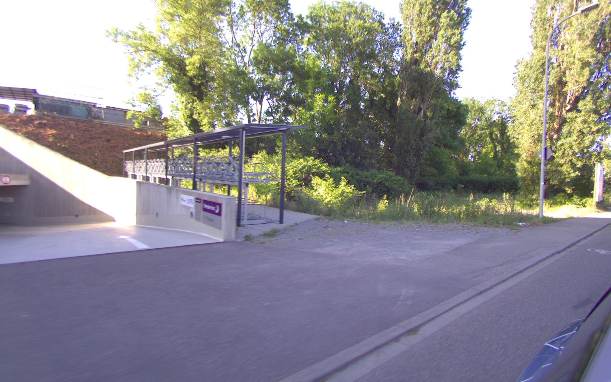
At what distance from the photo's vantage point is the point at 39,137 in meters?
26.1

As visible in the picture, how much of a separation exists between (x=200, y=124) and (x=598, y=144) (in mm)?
31570

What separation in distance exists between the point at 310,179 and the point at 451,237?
49.1 ft

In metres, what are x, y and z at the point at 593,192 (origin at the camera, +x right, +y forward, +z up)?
(24.12, 26.15, -0.41)

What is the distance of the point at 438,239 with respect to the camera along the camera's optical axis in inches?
344

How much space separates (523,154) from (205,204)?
31194mm

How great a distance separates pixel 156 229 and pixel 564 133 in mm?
29032

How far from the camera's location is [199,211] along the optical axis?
8467mm

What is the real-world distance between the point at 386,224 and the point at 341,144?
67.9 ft

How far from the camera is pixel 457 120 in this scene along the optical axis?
50824 mm

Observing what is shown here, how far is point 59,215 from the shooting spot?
21.7m

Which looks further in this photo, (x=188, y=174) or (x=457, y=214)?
(x=457, y=214)

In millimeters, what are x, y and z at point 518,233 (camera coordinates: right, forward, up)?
(6877, 9989, -1408)

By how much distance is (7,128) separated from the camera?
72.8 feet

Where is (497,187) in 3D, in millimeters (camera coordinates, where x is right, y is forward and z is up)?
(29776, 47881, -85)

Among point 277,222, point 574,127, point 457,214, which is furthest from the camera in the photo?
point 574,127

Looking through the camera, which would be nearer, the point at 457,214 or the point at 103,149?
the point at 457,214

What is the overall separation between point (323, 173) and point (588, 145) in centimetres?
1937

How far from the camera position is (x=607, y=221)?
50.2 ft

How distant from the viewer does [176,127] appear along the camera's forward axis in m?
34.0

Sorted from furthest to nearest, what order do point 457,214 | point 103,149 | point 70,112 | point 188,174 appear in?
point 70,112, point 103,149, point 457,214, point 188,174

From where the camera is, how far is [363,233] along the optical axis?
29.9 ft

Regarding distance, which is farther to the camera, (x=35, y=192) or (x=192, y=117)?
(x=192, y=117)
